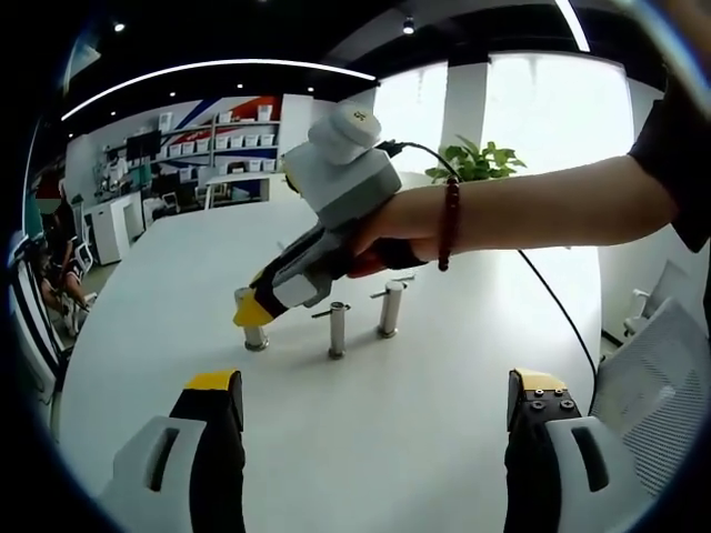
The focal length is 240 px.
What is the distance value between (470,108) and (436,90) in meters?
0.857

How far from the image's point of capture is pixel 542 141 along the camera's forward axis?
1.679 meters

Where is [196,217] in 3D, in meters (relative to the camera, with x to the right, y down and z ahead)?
(-0.656, -0.203, 0.701)

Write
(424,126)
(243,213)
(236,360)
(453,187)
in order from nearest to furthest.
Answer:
(453,187), (236,360), (243,213), (424,126)

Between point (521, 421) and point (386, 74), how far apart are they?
16.233 feet

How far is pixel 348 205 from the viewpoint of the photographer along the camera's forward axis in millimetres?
151

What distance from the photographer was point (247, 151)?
3.942 meters

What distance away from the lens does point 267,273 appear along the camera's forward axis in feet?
0.684

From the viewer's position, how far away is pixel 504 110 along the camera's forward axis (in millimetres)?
1916

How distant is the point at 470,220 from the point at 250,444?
235 mm

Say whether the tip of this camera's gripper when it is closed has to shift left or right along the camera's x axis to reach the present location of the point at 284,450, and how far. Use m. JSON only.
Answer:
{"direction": "left", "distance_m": 0.068}

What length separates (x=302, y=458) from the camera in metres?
0.130

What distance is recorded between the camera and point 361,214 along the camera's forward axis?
0.158 m

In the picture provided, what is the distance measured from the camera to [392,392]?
0.200 m

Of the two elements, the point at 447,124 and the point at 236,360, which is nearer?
the point at 236,360

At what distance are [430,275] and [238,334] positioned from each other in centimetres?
33.7

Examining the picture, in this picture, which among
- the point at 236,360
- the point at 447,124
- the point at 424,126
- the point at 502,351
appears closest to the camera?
the point at 236,360

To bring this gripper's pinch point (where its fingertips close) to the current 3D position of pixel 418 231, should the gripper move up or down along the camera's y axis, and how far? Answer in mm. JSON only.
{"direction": "up", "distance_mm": 86}

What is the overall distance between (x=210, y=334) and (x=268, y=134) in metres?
5.208

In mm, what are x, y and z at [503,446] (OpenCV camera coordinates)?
(118, 155, 138)

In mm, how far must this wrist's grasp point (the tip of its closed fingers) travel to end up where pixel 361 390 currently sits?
99

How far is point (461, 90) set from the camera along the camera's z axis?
221.9 cm

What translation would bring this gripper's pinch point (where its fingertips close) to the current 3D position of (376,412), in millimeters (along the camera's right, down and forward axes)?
(2, 64, 62)

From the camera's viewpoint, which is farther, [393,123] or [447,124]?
[393,123]

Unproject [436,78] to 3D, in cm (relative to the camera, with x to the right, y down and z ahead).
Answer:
(101.6, -292.6, 258.6)

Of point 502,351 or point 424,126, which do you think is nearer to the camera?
point 502,351

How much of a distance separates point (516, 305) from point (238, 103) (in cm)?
576.8
